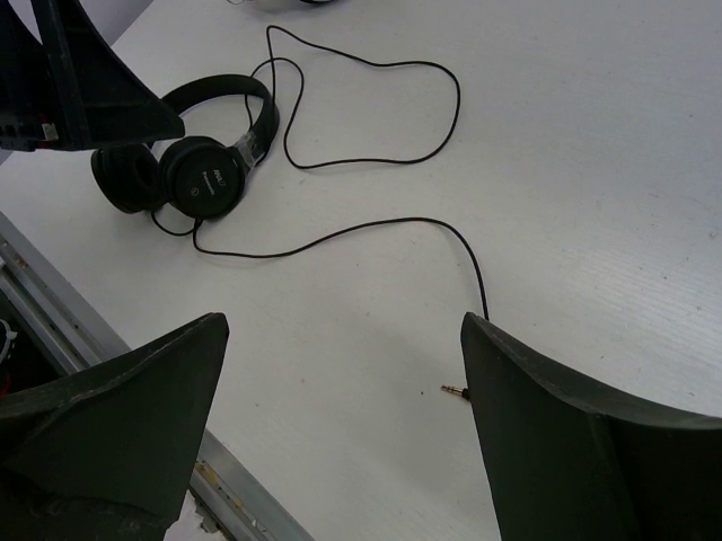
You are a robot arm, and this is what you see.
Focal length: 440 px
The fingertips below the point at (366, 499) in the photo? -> no
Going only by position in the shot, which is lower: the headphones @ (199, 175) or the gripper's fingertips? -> the gripper's fingertips
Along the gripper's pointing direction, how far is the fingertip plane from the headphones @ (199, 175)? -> 217 mm
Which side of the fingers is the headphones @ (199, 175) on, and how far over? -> left by 131 mm
